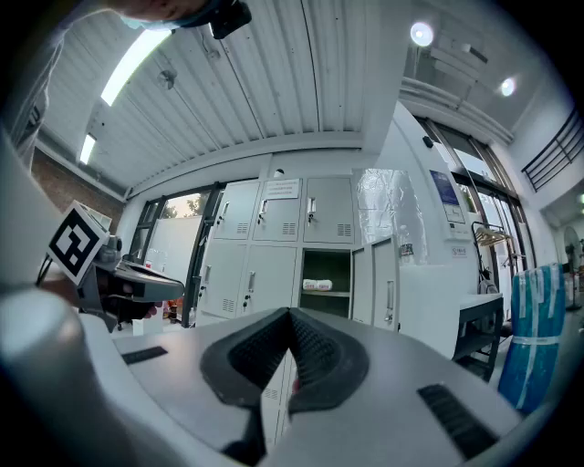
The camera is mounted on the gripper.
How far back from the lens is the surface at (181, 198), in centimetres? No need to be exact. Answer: About 202cm from the camera.
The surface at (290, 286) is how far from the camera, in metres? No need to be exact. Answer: 0.63m.
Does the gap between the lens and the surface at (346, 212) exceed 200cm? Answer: No
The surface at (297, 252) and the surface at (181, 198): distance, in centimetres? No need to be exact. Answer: ~253cm
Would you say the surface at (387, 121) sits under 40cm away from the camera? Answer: No
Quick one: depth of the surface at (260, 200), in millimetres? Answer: It's 823mm away.
